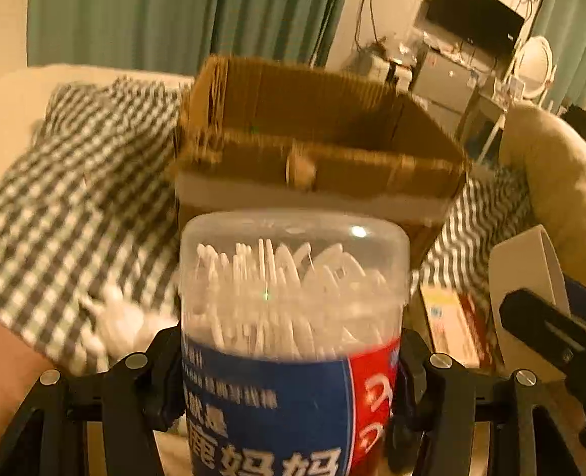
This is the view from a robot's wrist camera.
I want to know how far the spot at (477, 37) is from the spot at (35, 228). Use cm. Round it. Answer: My estimate is 248 cm.
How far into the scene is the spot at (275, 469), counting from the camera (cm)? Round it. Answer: Roughly 6 cm from the viewpoint.
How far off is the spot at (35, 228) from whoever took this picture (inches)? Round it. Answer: 7 in or so.
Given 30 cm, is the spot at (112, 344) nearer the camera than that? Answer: yes
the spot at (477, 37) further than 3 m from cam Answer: no
